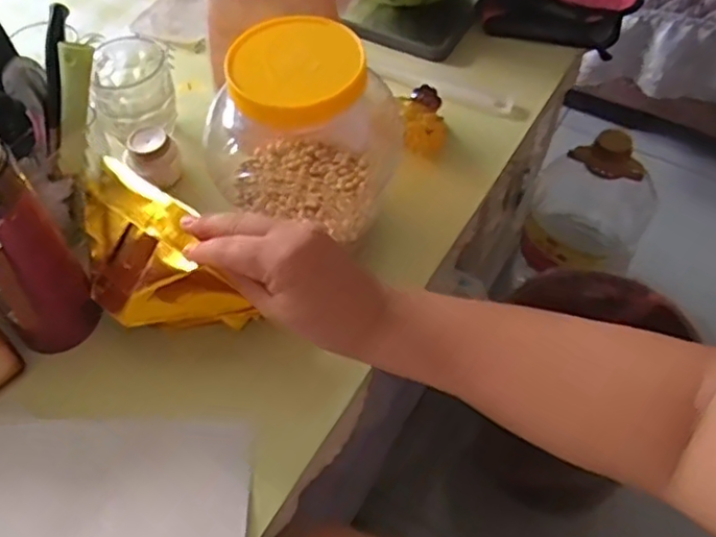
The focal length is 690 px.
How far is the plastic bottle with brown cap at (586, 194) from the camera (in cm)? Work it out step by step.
Opposite edges: (611, 127), (611, 274)
Actual span: about 20.1 cm
Span in the image = 274 - 127 = 147 px
Distance from the camera = focal length * actual span / span in the image = 690 * 20.1 / 147 = 94.3 cm
